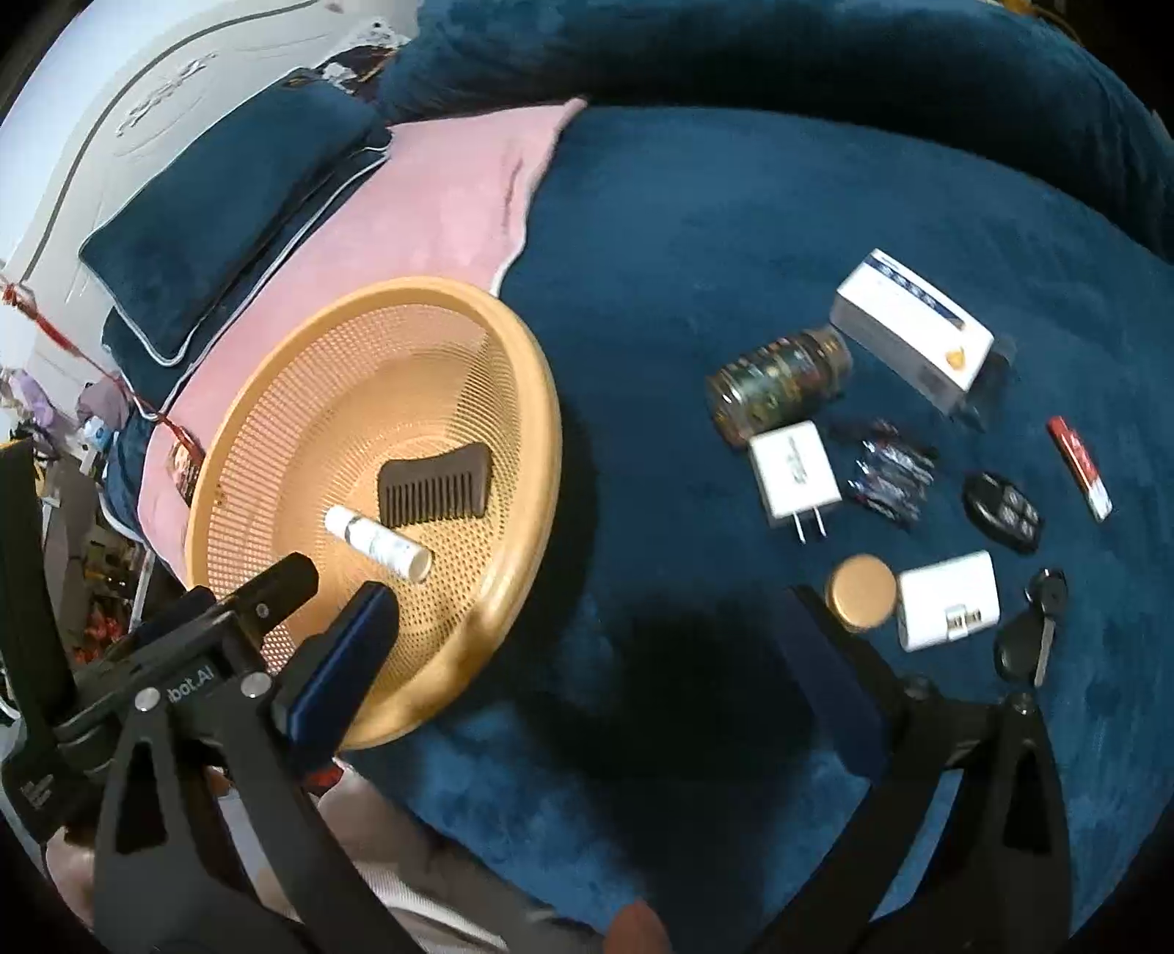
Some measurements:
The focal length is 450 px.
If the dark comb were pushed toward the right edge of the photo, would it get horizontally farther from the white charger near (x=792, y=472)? no
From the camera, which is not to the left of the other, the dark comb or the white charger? the white charger
